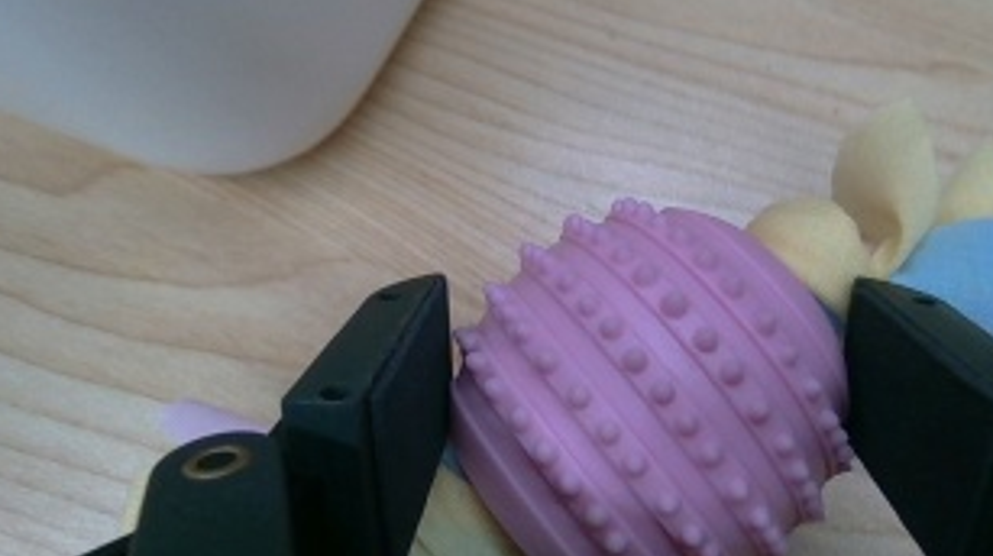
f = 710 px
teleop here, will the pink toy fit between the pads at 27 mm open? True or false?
false
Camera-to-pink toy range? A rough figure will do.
approx. 81 mm
